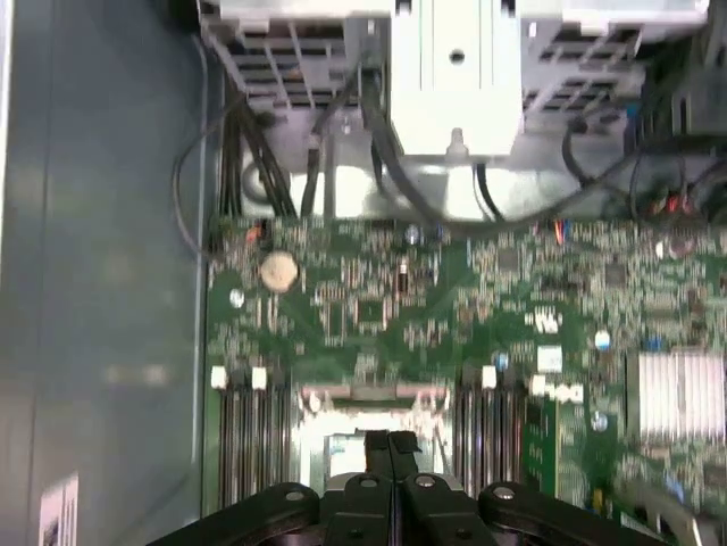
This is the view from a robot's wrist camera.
how much farther pixel (334, 458) is than pixel (658, 507) ... 0.043 m
camera range to pixel (560, 424) ... 0.239 m
closest between pixel (144, 117) and pixel (255, 124) ... pixel (144, 117)
pixel (276, 83) or pixel (661, 36) nearer camera ... pixel (661, 36)
straight-line distance pixel (560, 424) to pixel (255, 124) ... 0.234 m
